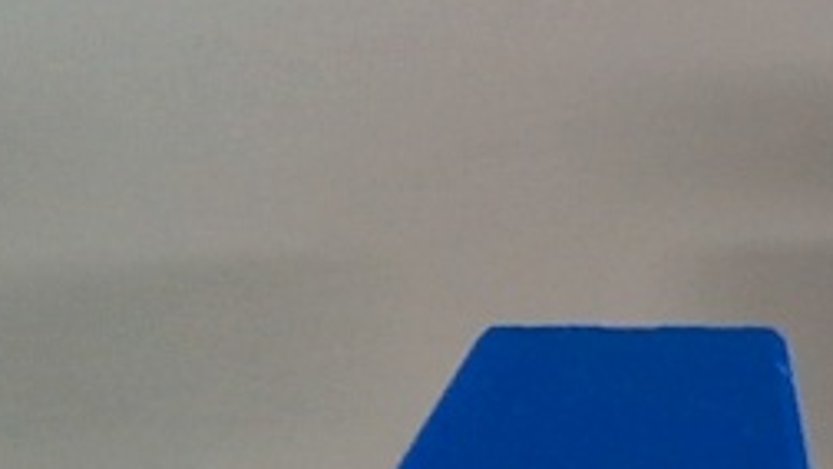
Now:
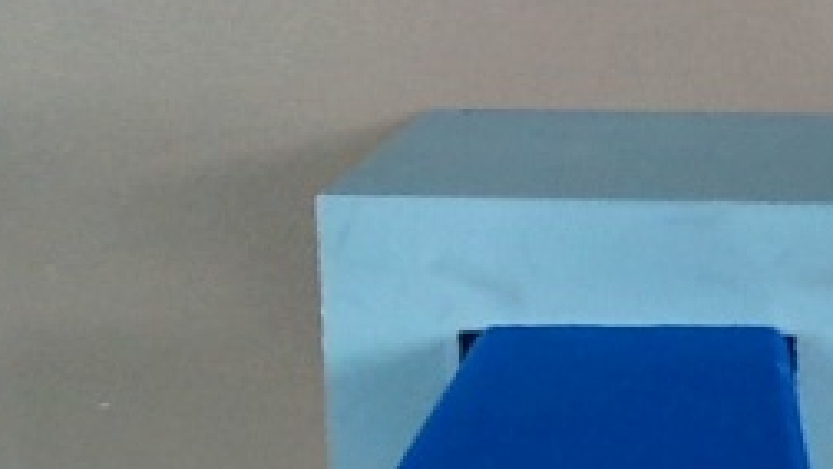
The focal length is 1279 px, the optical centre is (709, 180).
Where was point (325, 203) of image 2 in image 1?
out of view
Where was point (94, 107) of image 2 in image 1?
out of view
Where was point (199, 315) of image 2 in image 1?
out of view
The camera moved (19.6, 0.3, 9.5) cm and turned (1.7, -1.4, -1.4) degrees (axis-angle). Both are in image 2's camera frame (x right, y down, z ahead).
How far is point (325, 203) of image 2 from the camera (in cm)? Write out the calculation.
Match in image 1: out of view, so can't triangulate
Estimated depth ≈ 18.0 cm
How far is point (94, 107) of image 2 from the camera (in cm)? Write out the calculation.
Match in image 1: out of view, so can't triangulate
Estimated depth ≈ 25.7 cm
